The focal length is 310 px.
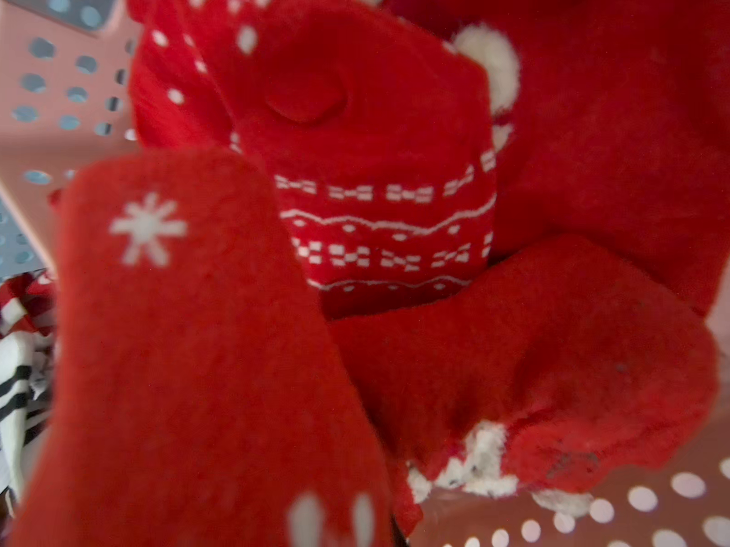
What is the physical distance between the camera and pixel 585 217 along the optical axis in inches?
4.05

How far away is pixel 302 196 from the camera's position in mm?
97

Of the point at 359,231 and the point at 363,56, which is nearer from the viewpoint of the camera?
the point at 363,56

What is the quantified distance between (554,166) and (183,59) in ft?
0.41

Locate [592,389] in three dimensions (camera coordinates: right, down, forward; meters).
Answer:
(0.063, 0.030, 0.094)

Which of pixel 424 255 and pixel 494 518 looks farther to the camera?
pixel 494 518

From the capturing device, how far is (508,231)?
10.9 centimetres

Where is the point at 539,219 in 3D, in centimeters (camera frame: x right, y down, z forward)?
(5.6, -1.6, 10.6)

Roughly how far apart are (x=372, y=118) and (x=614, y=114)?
0.06 metres

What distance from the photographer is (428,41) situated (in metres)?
0.08

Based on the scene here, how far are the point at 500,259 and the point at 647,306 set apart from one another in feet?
0.13

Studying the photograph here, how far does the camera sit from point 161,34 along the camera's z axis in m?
0.10

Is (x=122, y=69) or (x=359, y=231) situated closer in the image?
(x=359, y=231)

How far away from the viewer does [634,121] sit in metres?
0.09

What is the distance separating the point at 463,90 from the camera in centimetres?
8.3

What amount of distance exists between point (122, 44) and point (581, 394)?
0.21 meters

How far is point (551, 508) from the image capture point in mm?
142
